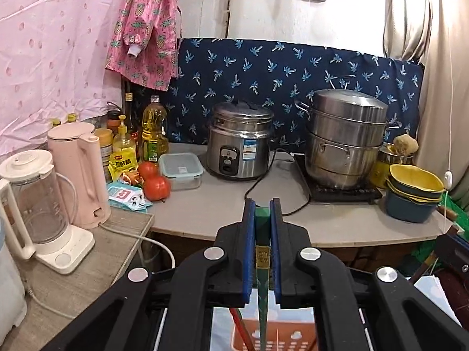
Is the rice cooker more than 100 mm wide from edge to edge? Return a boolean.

True

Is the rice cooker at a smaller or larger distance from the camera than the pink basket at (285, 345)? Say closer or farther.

Farther

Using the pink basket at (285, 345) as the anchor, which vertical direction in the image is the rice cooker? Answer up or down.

Up

